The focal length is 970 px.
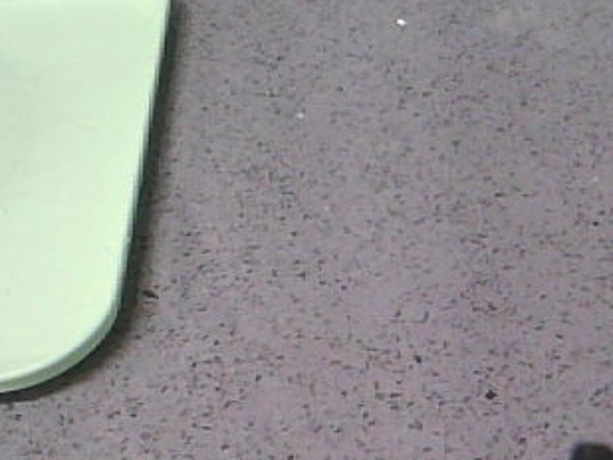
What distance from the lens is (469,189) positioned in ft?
1.21

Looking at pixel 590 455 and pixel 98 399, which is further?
pixel 98 399

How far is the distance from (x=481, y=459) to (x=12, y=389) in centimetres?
14.6

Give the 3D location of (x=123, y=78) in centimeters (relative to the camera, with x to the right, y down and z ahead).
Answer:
(-8.1, -6.8, 44.5)

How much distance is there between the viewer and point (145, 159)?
0.40 meters

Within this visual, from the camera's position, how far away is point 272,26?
0.47 meters

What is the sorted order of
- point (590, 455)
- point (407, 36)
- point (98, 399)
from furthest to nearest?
point (407, 36) > point (98, 399) > point (590, 455)

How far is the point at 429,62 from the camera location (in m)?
0.43

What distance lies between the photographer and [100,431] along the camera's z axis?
0.991 feet

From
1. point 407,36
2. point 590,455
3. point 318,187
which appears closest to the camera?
point 590,455

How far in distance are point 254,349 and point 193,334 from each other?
0.02 m

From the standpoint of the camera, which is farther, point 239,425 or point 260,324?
point 260,324

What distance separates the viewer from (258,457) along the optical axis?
0.29 m

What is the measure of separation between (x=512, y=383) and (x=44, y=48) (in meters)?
0.29

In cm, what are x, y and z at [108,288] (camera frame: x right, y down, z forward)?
(-6.7, 2.0, 33.5)

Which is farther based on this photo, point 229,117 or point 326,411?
point 229,117

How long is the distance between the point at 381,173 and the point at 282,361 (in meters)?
0.10

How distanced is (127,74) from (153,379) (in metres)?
0.18

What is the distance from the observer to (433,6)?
0.47m

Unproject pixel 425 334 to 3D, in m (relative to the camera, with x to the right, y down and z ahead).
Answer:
(0.039, 0.034, 0.317)

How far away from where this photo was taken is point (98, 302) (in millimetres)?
333

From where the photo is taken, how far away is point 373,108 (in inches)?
16.25

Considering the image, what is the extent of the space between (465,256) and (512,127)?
0.08 metres
